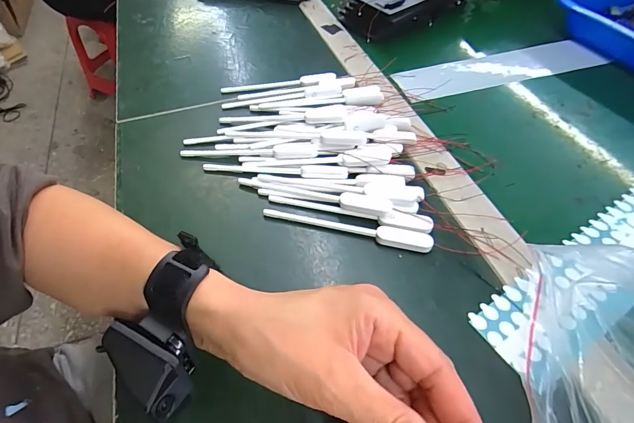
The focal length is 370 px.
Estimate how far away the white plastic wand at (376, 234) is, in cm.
32.5
